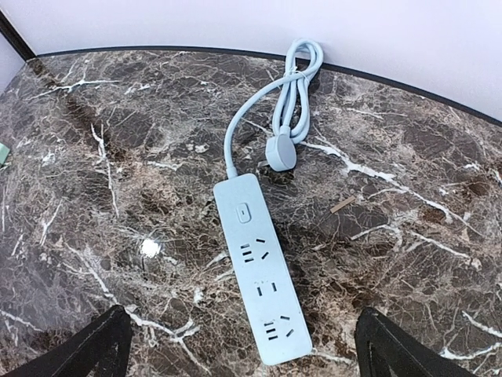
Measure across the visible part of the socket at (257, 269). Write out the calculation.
Real size ≈ 4.3 cm
Edge pixels: (236, 277), (285, 261)
Size in pixels = √((285 − 236)² + (277 − 261)²) = 52 px
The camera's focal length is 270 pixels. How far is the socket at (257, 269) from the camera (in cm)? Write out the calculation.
Distance from the camera = focal length × real size ÷ size in pixels = 270 × 4.3 ÷ 52 = 22.3 cm
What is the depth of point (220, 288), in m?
0.245
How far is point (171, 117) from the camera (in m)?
0.337
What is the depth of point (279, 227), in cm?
26.2
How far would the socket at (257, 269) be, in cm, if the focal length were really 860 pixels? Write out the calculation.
Distance from the camera = focal length × real size ÷ size in pixels = 860 × 4.3 ÷ 52 = 71.1 cm
